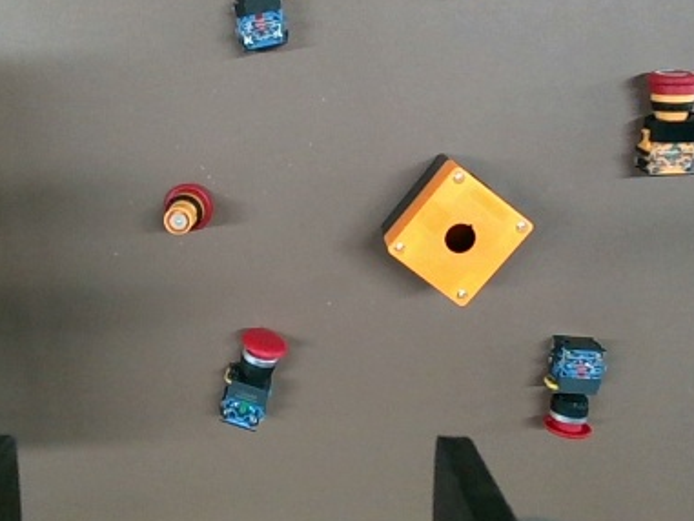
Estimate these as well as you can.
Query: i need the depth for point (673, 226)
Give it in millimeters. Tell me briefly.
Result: Point (673, 226) lies at roughly 575 mm from the camera.
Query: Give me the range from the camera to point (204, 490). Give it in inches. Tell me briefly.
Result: The depth of point (204, 490) is 25 in.
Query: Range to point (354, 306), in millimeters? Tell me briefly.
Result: Looking through the camera, point (354, 306) is about 583 mm away.
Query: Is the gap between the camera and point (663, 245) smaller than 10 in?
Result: nope
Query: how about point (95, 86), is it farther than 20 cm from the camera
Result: yep
